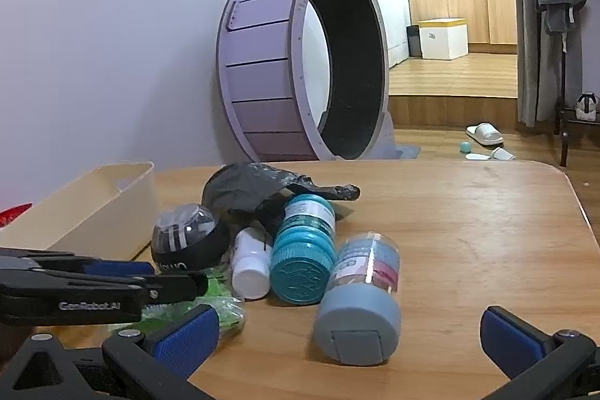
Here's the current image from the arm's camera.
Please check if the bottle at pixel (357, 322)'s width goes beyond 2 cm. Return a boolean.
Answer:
true
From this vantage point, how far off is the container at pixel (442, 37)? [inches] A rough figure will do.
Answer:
about 113 in
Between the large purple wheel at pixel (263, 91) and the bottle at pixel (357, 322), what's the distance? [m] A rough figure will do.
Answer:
about 1.04 m
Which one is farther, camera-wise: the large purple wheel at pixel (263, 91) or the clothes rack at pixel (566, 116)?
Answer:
the clothes rack
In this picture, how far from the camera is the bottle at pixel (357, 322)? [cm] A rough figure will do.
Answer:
about 21 cm
